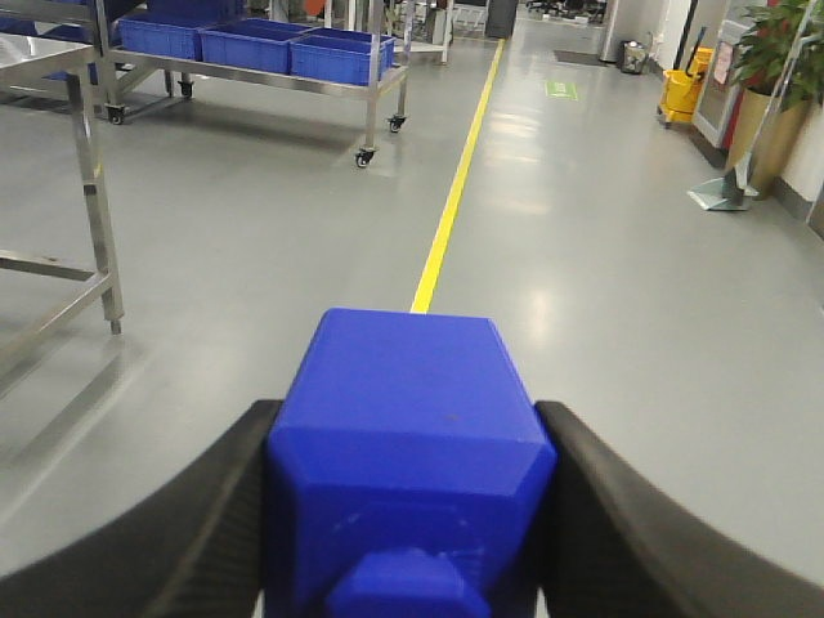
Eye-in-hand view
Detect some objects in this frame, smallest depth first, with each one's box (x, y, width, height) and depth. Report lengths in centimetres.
metal table: [0, 33, 124, 334], 130.2 cm
blue plastic crate: [201, 19, 109, 54], 322.6 cm
blue plastic crate: [120, 13, 94, 48], 328.4 cm

